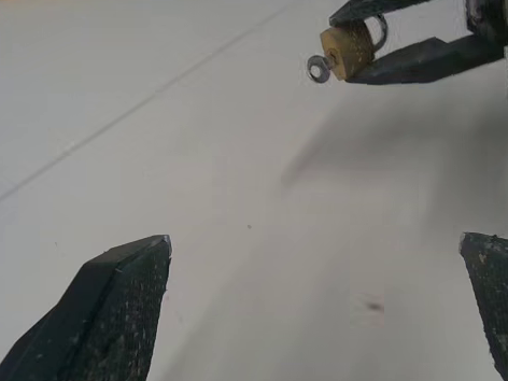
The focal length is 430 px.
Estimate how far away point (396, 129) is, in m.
0.29
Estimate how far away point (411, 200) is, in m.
0.24
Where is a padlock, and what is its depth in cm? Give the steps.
Pixel: (350, 50)
Edges: (343, 25), (352, 77)
Size in pixels = sqrt((352 - 343)^2 + (77 - 25)^2) = 53 px
Actual size: about 2.3 cm
Depth = focal length * actual size / size in pixels = 430 * 2.3 / 53 = 18.7 cm
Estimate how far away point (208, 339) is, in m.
0.19
